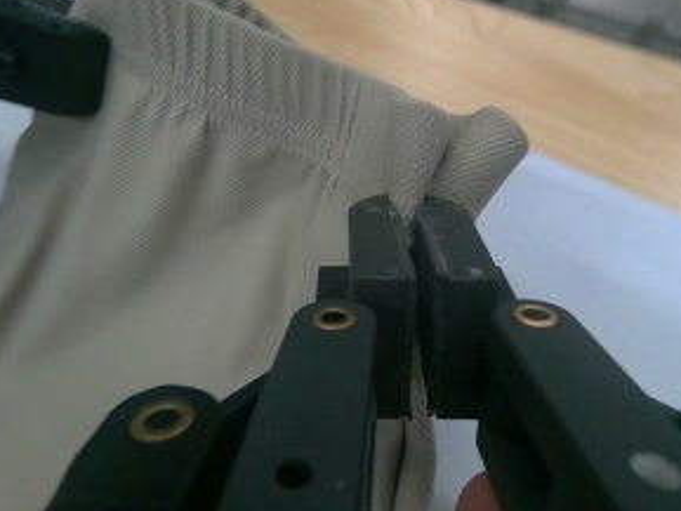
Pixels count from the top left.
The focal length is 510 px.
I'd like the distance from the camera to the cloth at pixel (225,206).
Estimated at 5.6 inches.
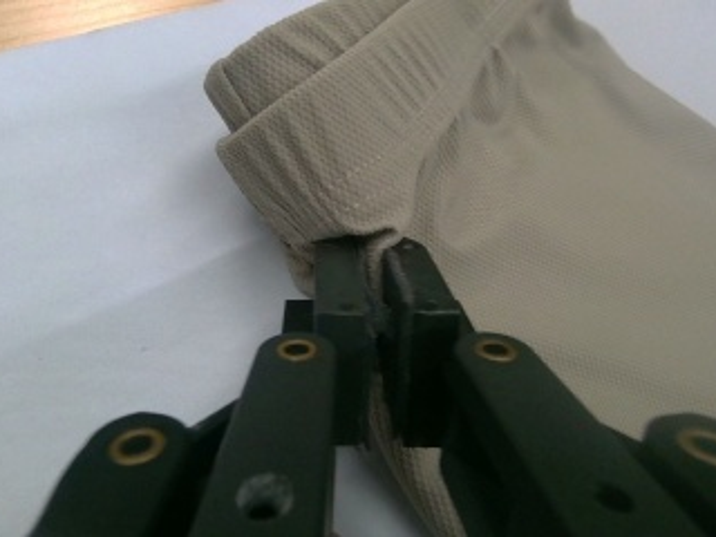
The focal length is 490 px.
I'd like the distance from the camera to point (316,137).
Estimated at 3.6 inches.
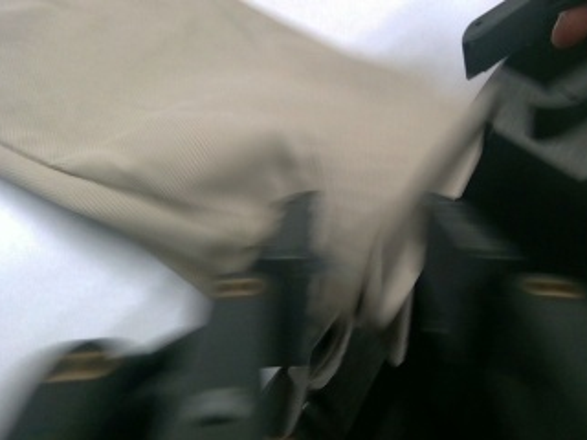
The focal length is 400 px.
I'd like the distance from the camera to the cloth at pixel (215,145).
Estimated at 6.7 inches.
